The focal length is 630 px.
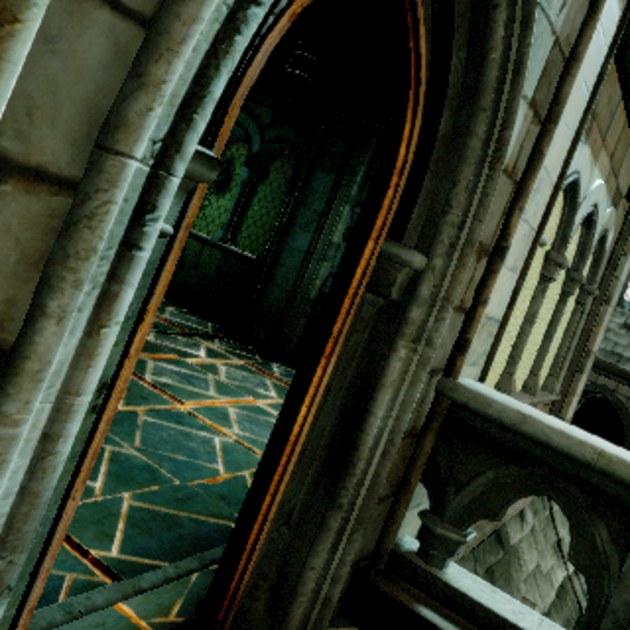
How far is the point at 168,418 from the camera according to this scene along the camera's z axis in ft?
18.8

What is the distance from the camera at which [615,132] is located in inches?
194

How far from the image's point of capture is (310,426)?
281 cm

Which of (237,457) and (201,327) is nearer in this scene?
(237,457)

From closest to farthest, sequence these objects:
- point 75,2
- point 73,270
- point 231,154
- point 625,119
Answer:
point 75,2 < point 73,270 < point 625,119 < point 231,154

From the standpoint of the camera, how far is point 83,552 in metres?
3.46

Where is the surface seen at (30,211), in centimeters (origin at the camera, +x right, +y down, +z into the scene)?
(-49, -19, 124)

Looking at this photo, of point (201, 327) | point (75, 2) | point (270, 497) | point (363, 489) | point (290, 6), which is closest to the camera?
point (75, 2)

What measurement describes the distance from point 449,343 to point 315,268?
5.88 m

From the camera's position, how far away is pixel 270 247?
9660 millimetres

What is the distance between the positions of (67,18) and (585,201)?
4583 millimetres

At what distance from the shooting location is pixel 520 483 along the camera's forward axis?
3152 millimetres

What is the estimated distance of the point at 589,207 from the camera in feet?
16.5

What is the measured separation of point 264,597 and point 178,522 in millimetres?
1173

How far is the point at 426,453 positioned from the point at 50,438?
2197 mm

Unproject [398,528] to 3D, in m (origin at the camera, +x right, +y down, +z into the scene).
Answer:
(0.47, 1.11, 3.39)

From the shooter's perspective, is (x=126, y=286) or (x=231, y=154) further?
(x=231, y=154)

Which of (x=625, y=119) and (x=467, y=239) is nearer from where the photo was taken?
(x=467, y=239)

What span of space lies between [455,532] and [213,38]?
271 cm

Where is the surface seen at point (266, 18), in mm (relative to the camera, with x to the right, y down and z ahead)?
(-122, -815, 1719)

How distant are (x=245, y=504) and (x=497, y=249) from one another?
171 centimetres

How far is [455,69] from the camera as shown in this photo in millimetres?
2528

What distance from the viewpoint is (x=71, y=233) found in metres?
1.28
